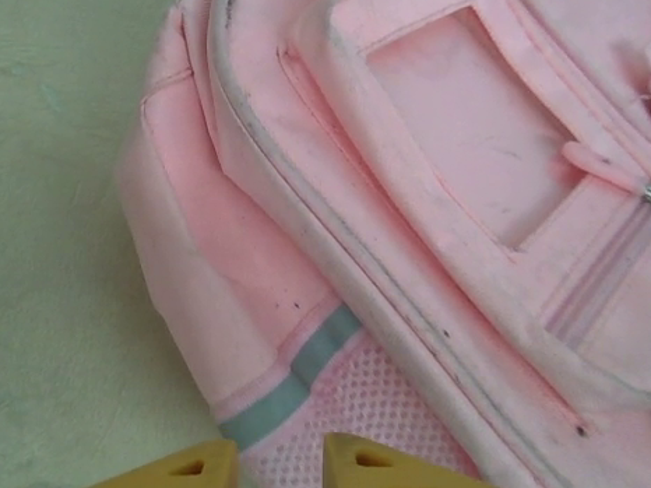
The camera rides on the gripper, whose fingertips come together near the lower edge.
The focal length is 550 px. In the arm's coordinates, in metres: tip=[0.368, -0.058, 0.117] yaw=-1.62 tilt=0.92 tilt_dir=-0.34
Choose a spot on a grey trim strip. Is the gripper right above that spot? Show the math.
Grey trim strip: pixel (253, 424)
Where the gripper would land: (171, 483)
Offset right in the picture ≈ 0.007 m
Offset up in the picture ≈ 0.011 m
Picture right, in the arm's axes = (cos(yaw), sin(yaw)) = (cos(-1.62), sin(-1.62)) = (-0.049, -0.999)
Picture up, in the arm's axes = (-sin(yaw), cos(yaw)) = (0.999, -0.049)
Move = offset right × picture right + offset up × picture up = 0.007 × (-0.049, -0.999) + 0.011 × (0.999, -0.049) = (0.011, -0.008) m
Target = tip + move = (0.368, -0.058) + (0.011, -0.008) = (0.379, -0.066) m
Length of the move = √(0.011² + (-0.008)²) = 0.014 m
Lined up (within 0.02 m)? 0.014 < 0.02, so yes
